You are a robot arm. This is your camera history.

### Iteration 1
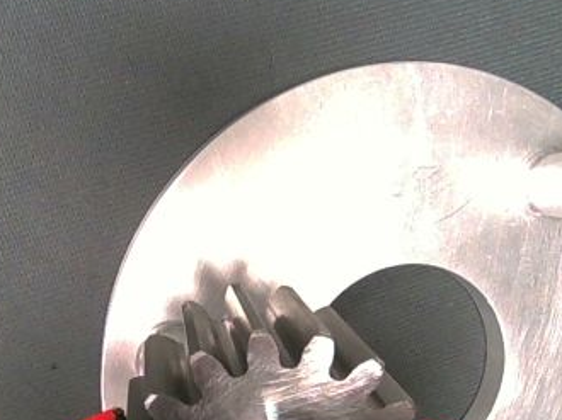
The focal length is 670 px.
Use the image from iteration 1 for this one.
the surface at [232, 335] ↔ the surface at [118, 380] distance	1.7 in
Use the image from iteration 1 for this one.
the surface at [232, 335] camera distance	3.9 in

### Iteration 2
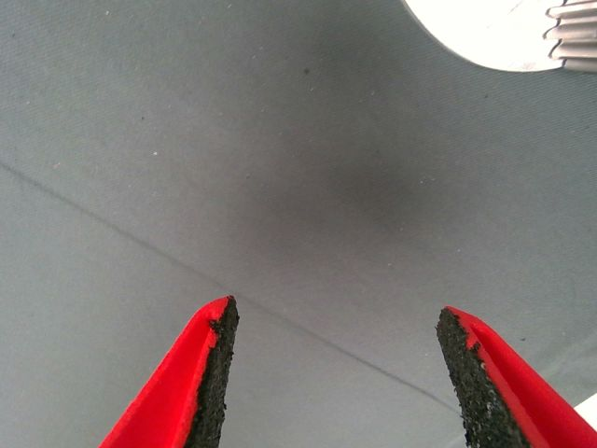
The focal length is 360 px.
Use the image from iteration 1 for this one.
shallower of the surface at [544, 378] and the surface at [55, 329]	the surface at [55, 329]
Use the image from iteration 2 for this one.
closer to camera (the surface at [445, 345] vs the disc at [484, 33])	the surface at [445, 345]
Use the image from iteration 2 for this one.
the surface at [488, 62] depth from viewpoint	5.8 in
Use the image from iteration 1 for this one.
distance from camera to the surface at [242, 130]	5.2 in
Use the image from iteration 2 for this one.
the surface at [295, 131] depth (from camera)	6.3 in
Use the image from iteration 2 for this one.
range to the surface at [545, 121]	6.5 in
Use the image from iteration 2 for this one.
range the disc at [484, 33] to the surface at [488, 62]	0.4 in
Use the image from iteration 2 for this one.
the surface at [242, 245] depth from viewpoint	7.2 in
